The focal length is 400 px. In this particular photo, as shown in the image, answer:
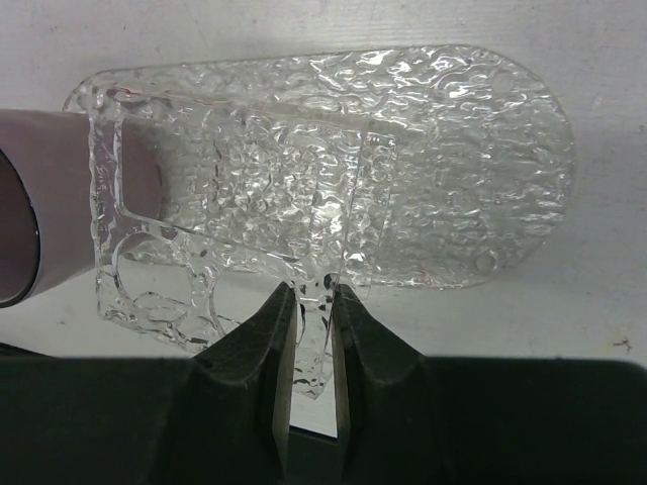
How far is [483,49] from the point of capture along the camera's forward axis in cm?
17.1

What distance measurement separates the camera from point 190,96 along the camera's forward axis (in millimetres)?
215

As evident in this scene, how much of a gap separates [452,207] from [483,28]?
0.079 meters

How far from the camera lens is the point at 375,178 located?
0.199m

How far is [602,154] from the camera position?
170 mm

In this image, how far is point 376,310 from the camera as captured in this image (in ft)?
0.738

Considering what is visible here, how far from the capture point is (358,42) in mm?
185

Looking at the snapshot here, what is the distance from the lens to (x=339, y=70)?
0.190 metres

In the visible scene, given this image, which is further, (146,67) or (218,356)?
(146,67)

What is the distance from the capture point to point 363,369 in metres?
0.068

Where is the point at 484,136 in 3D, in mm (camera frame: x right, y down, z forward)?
(75, -48, 181)

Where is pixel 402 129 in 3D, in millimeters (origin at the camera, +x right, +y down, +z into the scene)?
(39, -53, 190)

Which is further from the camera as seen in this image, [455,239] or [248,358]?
[455,239]

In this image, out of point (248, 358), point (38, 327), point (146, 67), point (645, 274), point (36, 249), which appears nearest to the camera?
point (248, 358)

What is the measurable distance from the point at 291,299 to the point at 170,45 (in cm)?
16.8

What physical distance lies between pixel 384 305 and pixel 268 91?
130 millimetres

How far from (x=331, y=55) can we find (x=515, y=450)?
0.628 ft

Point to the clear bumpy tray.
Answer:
[425, 152]
